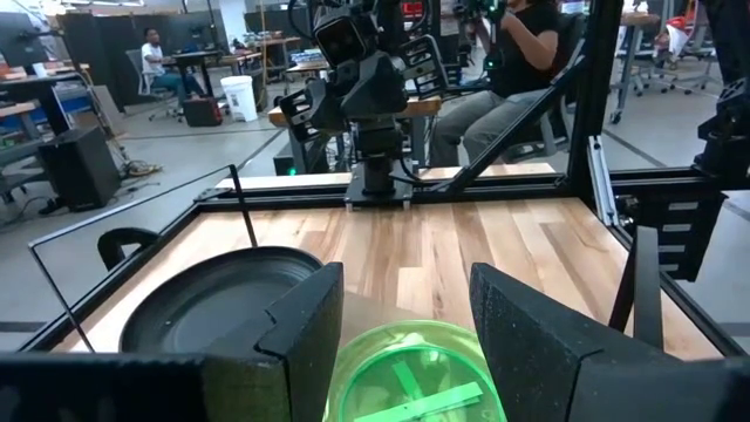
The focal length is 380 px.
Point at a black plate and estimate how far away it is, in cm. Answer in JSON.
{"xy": [217, 297], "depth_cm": 44.0}
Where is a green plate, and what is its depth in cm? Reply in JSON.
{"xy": [410, 371], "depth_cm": 32.8}
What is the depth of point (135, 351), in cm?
33.9
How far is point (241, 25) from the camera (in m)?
4.95
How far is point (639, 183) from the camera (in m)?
0.72
